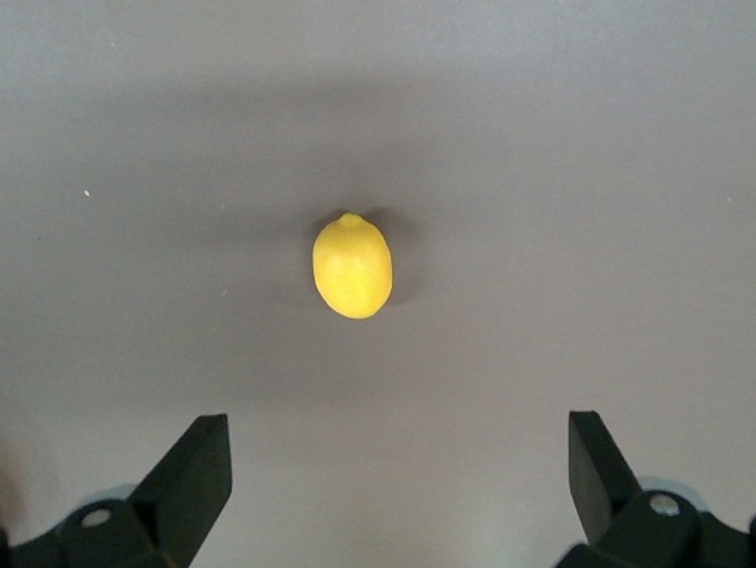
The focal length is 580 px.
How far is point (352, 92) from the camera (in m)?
0.476
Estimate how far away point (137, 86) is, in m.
0.473
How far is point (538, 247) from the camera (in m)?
0.514
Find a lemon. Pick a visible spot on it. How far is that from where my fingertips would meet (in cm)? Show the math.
Where the fingertips would meet: pixel (399, 422), depth: about 16.4 cm
Lemon: pixel (352, 269), depth: about 45.7 cm
Forward = object depth - fingertip depth = 45.7 - 16.4 = 29.3 cm
Right of the fingertips: about -5.6 cm
Down from the fingertips: about -1.5 cm
Straight-line distance = sqrt(forward^2 + right^2 + down^2) = sqrt(29.3^2 + (-5.6)^2 + (-1.5)^2) = 29.9 cm
